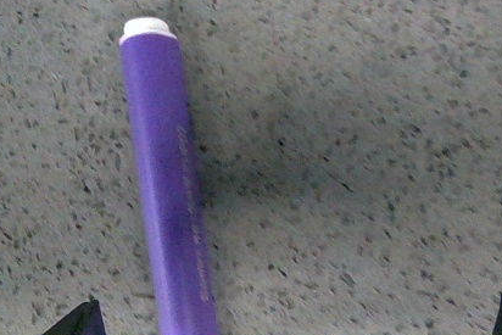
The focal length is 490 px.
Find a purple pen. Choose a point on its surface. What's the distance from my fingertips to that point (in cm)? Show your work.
Where the fingertips would meet: pixel (288, 317), depth ≈ 10.2 cm
Purple pen: pixel (161, 122), depth ≈ 12.1 cm
Ahead = object depth − fingertip depth = 12.1 − 10.2 = 1.9 cm
Right of the fingertips ≈ -3.0 cm
Down from the fingertips ≈ -4.4 cm
Total distance = √(ahead² + right² + down²) = √(1.9² + (-3.0)² + (-4.4)²) = 5.7 cm
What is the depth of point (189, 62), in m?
0.132
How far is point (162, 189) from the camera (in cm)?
12.1
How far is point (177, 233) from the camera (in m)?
0.121
